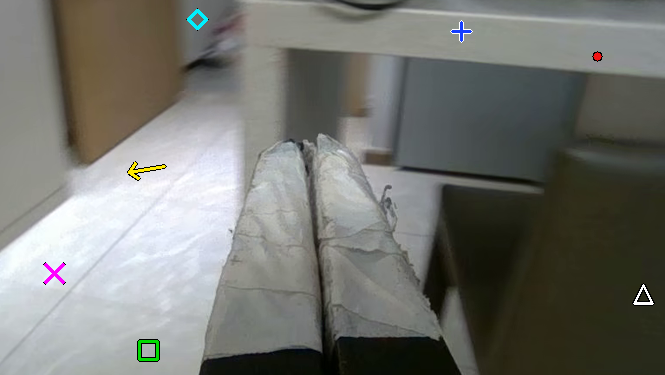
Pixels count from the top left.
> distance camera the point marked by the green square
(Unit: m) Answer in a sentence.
The point marked by the green square appears at a camera distance of 1.30 metres.
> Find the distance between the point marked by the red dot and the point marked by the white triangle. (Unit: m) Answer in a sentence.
The segment joining the point marked by the red dot and the point marked by the white triangle has a length of 0.19 metres.
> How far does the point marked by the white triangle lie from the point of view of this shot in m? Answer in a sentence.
Looking through the camera, the point marked by the white triangle is about 0.44 metres away.
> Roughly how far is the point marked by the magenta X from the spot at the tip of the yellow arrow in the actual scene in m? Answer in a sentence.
The Euclidean distance from the point marked by the magenta X to the spot at the tip of the yellow arrow measures 0.72 metres.
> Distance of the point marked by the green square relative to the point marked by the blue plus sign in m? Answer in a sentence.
The distance from the point marked by the blue plus sign to the point marked by the green square is 1.10 metres.
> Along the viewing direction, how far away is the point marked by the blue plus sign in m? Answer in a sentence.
The z-distance from the camera to the point marked by the blue plus sign is 0.49 metres.
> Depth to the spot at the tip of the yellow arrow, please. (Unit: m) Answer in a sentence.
The spot at the tip of the yellow arrow has a depth from the camera of 2.19 metres.
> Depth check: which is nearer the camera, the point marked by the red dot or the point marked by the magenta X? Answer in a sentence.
Of the point marked by the magenta X and the point marked by the red dot, the one nearer the lens is the point marked by the red dot.
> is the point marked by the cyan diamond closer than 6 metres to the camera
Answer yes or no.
yes
